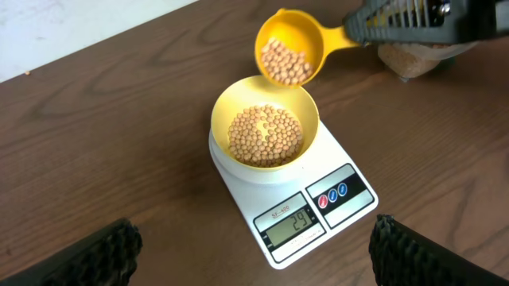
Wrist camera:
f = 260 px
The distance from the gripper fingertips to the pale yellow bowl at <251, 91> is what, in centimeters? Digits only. 24.5
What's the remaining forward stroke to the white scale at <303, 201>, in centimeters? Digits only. 17.4
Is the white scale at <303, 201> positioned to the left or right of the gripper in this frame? right
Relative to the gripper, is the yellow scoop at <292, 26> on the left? no
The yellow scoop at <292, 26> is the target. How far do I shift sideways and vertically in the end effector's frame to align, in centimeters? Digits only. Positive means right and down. 3.2, -6.5
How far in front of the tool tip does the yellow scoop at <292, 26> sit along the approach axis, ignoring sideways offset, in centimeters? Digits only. 17.7
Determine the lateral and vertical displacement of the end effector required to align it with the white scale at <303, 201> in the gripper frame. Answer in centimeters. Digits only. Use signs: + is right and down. 5.7, 12.5
